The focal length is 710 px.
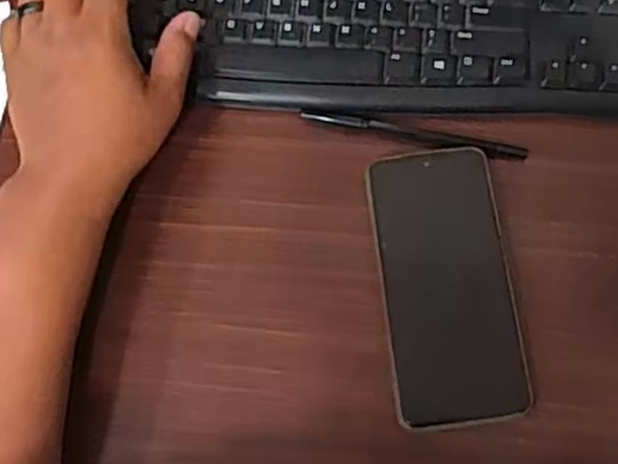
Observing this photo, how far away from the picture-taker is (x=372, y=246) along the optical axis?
432mm

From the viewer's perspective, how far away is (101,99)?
16.00 inches

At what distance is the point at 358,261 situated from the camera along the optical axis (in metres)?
0.43

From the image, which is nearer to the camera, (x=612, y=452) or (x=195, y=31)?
(x=612, y=452)

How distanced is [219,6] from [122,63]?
10.3cm

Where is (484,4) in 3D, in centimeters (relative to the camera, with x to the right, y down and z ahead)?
(11.8, -15.3, 46.6)

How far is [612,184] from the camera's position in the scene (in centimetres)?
44.3

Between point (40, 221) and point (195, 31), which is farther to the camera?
point (195, 31)

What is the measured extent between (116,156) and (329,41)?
0.16m

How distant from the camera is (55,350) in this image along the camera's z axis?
402 mm

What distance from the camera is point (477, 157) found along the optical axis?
441mm

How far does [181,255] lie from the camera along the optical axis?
0.45 meters

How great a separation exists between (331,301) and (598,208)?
7.10 inches

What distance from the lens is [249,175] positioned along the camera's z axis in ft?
1.52

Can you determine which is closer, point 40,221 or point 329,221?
point 40,221

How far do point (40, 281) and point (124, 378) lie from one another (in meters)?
0.08

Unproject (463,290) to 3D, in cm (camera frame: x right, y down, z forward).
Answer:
(9.1, 3.4, 41.7)

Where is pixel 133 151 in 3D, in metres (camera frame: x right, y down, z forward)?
(-0.099, -0.046, 0.419)

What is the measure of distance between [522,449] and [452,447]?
0.04 m

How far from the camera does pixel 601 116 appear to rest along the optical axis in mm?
445

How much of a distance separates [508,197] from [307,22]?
177mm
